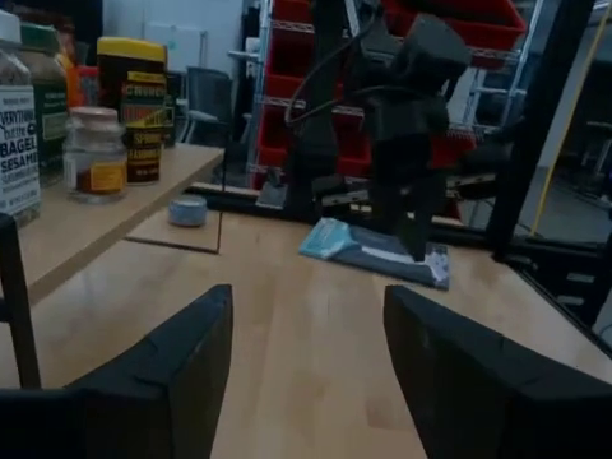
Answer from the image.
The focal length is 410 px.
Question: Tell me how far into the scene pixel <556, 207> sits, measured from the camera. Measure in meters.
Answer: 4.373

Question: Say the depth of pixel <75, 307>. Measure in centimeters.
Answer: 39.5

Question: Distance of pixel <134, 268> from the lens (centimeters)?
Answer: 49.3

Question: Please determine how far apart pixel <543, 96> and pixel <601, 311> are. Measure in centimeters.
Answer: 42.5

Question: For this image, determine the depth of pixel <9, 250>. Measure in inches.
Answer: 5.7

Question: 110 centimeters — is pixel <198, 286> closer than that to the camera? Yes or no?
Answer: Yes

